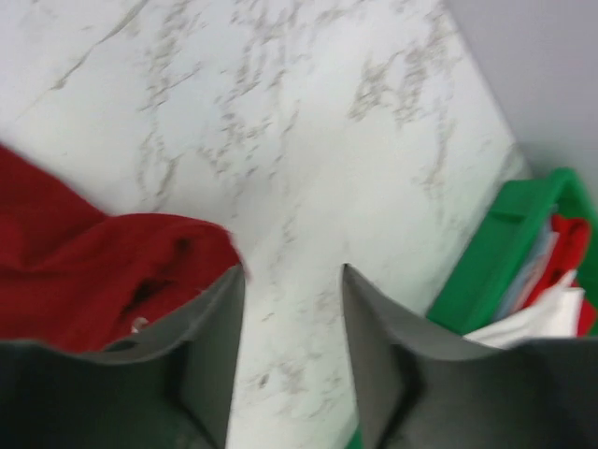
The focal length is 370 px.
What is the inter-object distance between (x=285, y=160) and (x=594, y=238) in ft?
1.18

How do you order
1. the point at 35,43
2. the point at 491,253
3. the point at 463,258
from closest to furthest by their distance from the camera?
the point at 35,43, the point at 491,253, the point at 463,258

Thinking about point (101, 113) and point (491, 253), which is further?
point (491, 253)

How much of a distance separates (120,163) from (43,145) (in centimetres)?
4.0

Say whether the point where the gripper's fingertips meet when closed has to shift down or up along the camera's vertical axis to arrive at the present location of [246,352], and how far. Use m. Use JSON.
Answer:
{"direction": "down", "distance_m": 0.078}

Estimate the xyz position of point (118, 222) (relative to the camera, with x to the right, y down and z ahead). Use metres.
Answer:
(-0.107, -0.002, 0.216)

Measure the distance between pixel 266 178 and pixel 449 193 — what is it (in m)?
0.19

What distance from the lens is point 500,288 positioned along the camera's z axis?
31.6 cm

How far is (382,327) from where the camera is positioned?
0.278 feet

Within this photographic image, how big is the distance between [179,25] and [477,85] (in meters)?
0.28

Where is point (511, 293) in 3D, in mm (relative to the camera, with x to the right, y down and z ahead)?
(187, 59, 316)

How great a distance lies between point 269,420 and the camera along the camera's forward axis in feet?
1.00

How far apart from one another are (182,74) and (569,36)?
0.28 m

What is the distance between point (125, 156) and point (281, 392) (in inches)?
8.65

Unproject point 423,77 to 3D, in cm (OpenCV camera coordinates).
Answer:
(11.0, -12.9, 31.7)

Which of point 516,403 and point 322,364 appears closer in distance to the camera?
point 516,403

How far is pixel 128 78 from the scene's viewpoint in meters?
0.22

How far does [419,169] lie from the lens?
332 millimetres

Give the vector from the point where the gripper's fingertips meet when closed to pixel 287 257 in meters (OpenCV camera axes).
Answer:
(-0.006, 0.004, 0.136)

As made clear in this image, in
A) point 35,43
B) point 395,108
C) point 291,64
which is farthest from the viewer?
point 395,108

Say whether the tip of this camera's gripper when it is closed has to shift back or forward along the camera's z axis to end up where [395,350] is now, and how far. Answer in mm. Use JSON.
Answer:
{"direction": "back", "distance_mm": 78}

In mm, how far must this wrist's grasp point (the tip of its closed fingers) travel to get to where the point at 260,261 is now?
129

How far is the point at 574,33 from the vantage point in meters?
0.27

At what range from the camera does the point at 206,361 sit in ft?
0.28

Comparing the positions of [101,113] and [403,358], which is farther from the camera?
[101,113]

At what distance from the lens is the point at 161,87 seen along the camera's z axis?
0.23m

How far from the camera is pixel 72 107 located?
20.5cm
